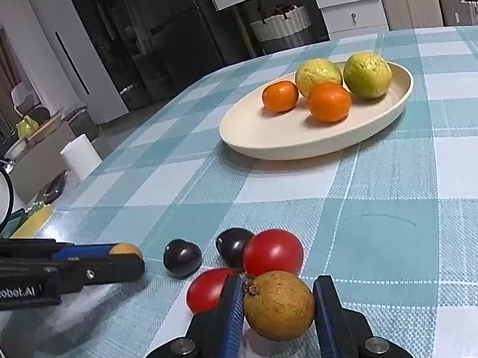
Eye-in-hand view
**Question:** I'd like to know which is nearer the camera: the tangerine at x=329, y=100 or the red tomato at x=272, y=249.
**Answer:** The red tomato

**Question:** Does the tangerine at x=329, y=100 fit in 1.9 centimetres of space side to side? Answer yes or no.
**Answer:** No

**Question:** Based on this photo, what's the distance between the plate at x=269, y=131 and the tangerine at x=329, y=100? Say it as you would aloud.
**Answer:** Eight centimetres

